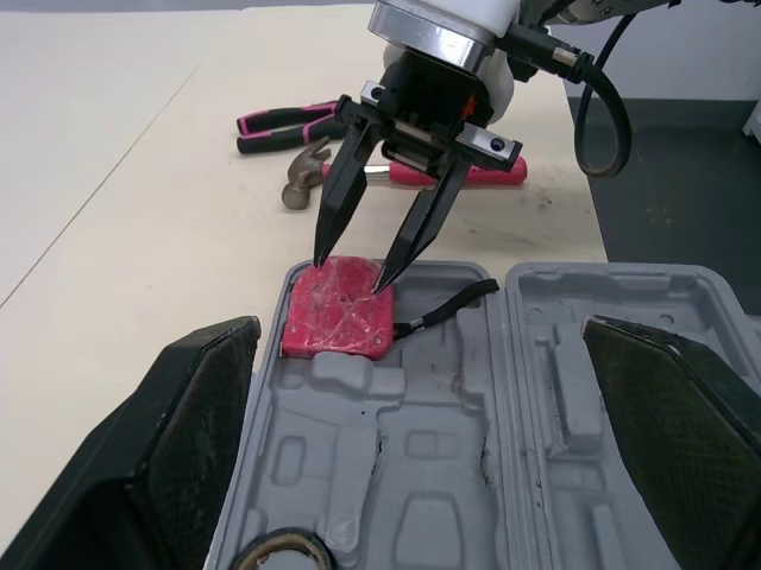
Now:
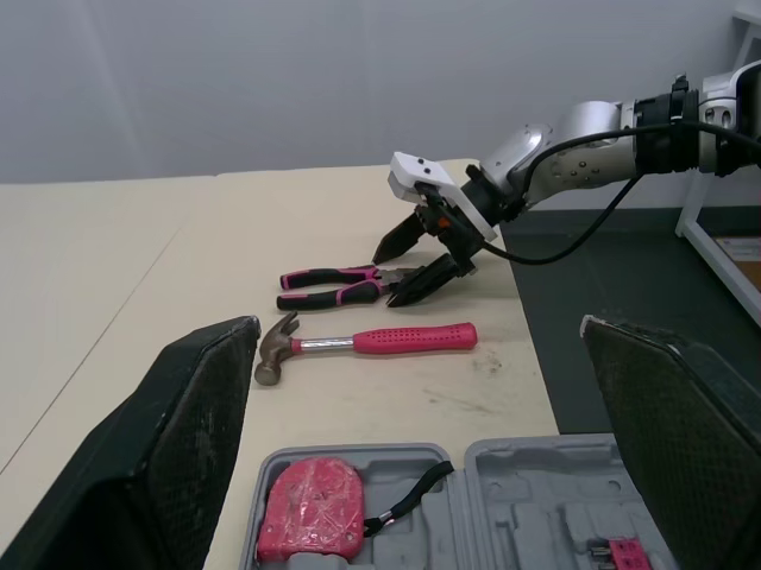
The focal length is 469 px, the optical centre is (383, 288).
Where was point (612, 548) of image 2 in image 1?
hidden
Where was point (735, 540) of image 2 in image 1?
on the gripper
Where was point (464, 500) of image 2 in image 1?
[502, 316]
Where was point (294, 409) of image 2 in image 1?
hidden
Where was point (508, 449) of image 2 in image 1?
[555, 272]
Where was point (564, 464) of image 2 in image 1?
[614, 294]
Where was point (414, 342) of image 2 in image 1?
hidden
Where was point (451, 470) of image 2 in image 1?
[490, 289]
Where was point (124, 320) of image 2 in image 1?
[146, 144]
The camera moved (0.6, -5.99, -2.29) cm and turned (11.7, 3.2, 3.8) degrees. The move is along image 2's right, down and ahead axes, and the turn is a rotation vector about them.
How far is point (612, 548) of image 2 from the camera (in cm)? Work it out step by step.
Match in image 1: hidden, so can't triangulate
Depth ≈ 24.2 cm
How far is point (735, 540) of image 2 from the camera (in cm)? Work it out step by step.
Match in image 1: it moves with the camera, so can't triangulate
Depth ≈ 6.1 cm
